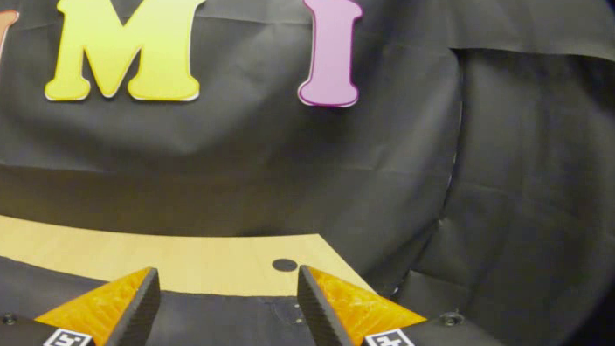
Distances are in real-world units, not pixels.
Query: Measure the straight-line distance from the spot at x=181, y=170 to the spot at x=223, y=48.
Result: ~0.301m
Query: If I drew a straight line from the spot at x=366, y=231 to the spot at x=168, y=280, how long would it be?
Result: Around 0.516m, point to point.
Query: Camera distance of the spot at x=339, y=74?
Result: Looks like 0.597m.
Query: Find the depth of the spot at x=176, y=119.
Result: The spot at x=176, y=119 sits about 0.489m away.
